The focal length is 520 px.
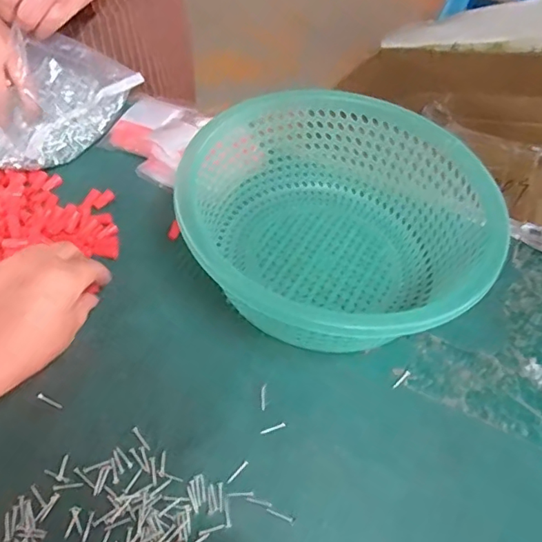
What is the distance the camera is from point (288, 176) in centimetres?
57.0

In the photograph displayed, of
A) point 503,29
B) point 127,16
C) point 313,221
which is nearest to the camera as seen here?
point 313,221

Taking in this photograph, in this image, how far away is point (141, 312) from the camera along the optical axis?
0.468 metres

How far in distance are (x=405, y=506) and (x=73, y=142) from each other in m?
0.483

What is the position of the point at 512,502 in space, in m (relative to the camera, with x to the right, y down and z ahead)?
(0.180, 0.173, 0.388)

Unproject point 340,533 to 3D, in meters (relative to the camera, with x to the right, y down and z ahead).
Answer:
(0.050, 0.188, 0.373)

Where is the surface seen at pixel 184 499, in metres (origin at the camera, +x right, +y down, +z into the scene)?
(-0.062, 0.164, 0.373)

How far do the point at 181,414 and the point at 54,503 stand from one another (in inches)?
4.17

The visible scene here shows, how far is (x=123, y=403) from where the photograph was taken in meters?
0.414

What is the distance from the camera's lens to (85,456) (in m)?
0.388

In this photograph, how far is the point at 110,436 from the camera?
0.397 metres

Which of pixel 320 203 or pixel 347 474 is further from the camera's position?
pixel 320 203

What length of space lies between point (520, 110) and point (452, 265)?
38.30 inches

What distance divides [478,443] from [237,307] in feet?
0.761

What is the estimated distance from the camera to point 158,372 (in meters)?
0.432

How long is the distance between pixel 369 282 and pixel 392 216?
0.305 ft

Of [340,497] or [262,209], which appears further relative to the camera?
[262,209]

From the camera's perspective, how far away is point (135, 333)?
0.453 meters

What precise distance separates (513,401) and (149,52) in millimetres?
609

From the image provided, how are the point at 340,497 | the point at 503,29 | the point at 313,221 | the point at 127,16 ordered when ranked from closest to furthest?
the point at 340,497
the point at 313,221
the point at 127,16
the point at 503,29

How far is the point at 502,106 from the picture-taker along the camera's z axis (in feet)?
4.210

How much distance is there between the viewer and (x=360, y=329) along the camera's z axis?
470 mm
